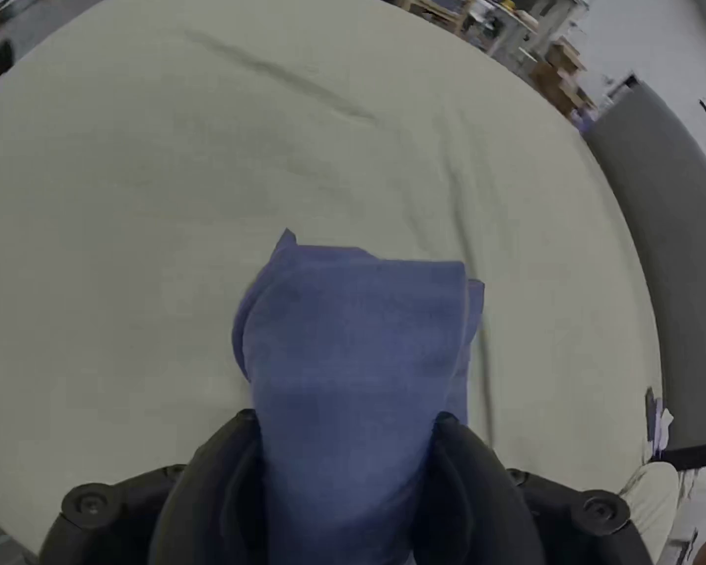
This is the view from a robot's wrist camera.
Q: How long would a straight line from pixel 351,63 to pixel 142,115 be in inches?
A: 12
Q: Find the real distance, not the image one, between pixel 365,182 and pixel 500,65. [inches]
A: 43
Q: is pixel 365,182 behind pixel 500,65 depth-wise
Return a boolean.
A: false
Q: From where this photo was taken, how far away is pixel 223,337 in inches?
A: 7
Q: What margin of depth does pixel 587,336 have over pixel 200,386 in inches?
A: 7
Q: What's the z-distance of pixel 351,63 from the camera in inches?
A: 14
